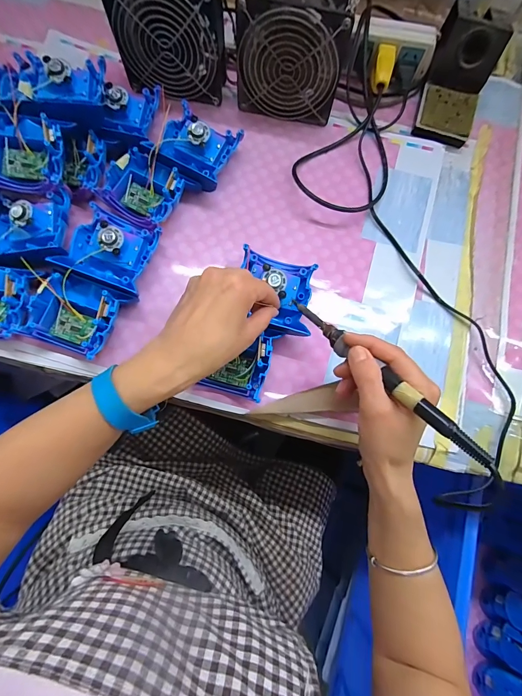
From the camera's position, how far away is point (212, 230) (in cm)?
39.0

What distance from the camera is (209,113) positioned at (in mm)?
427

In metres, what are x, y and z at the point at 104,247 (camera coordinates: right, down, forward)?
(-0.161, -0.103, 0.333)

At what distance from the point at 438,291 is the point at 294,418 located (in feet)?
0.740

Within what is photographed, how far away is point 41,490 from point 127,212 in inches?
11.70

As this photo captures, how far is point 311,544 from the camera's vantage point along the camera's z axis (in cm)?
50.3

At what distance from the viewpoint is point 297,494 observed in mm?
529

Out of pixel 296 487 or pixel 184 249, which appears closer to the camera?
pixel 184 249

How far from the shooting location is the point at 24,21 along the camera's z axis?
0.446 meters

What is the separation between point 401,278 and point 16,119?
1.450 ft

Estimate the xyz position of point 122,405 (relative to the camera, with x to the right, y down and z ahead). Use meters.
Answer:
(-0.103, 0.043, 0.239)

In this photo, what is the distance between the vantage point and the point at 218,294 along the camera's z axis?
0.830ft

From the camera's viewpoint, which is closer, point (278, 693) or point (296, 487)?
point (278, 693)

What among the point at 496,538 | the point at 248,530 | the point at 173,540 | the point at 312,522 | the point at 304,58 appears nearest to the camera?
the point at 173,540

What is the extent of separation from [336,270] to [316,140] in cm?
18.2

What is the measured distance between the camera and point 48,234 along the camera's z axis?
0.341 m

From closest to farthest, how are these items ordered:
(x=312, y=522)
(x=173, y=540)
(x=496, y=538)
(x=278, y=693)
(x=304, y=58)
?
(x=278, y=693) → (x=173, y=540) → (x=304, y=58) → (x=312, y=522) → (x=496, y=538)

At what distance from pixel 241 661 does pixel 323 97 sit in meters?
0.544

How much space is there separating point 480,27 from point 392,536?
0.562 m

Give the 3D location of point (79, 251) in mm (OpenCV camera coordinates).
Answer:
(-196, -103, 348)

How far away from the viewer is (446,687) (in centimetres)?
26.1

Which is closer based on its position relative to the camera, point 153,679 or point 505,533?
point 153,679

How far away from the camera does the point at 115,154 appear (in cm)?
38.0
